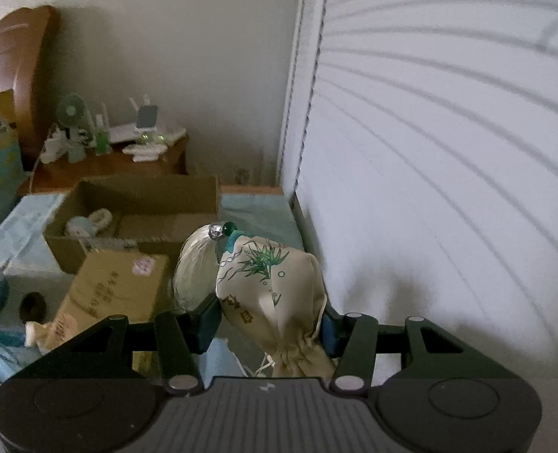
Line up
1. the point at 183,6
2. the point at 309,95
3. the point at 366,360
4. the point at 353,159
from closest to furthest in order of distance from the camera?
the point at 366,360 → the point at 353,159 → the point at 309,95 → the point at 183,6

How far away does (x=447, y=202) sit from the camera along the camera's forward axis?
0.142 m

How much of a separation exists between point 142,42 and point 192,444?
104.6cm

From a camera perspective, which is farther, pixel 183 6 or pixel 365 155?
pixel 183 6

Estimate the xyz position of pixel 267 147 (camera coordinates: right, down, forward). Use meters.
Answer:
(-0.043, -0.294, 1.020)

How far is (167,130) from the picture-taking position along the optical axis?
0.844m

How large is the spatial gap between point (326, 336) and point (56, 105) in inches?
46.81

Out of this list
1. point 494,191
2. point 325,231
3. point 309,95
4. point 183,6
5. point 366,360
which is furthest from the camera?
point 183,6

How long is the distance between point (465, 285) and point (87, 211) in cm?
46.9

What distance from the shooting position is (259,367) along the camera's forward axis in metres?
0.236

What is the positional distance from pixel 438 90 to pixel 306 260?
0.136 m

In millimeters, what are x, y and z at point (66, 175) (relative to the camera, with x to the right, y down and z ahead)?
(-593, -150, 615)

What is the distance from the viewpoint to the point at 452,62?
122 millimetres

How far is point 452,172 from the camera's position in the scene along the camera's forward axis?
13.6cm

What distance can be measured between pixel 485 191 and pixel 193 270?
0.521ft

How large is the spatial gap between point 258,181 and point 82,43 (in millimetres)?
897

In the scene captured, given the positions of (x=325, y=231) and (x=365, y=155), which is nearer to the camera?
(x=365, y=155)

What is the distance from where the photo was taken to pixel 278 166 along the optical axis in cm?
101.5

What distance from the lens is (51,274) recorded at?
11.22 inches

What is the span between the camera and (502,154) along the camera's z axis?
9.8 cm

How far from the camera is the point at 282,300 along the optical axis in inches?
4.25

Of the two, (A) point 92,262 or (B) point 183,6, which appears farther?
(B) point 183,6

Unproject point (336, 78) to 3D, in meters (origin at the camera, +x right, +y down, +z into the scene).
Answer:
(0.075, -0.192, 0.323)
